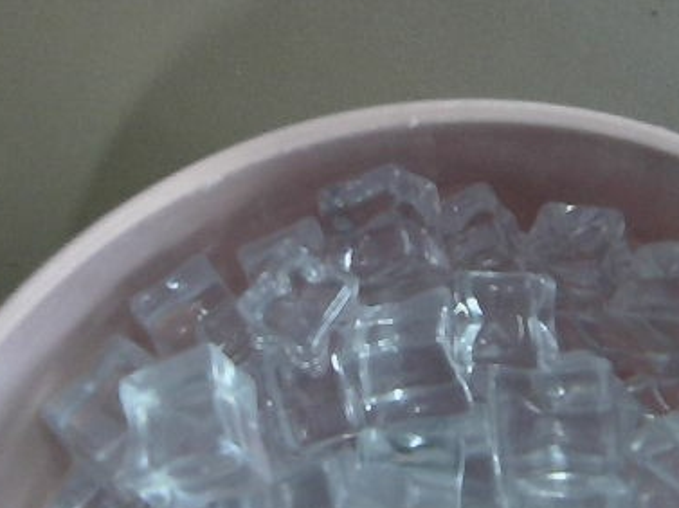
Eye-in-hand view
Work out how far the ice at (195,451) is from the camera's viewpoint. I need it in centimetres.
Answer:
16.2 centimetres
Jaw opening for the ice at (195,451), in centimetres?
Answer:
2.9 centimetres
